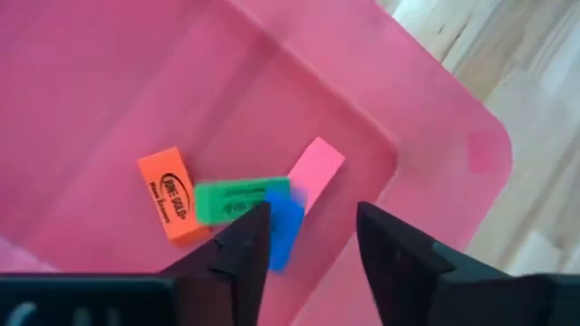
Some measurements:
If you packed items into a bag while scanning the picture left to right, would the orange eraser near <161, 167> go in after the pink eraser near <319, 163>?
No
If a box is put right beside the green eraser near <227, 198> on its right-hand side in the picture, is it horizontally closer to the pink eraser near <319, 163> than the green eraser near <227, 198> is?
Yes
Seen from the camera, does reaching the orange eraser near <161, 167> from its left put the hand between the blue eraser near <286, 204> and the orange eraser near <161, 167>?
No
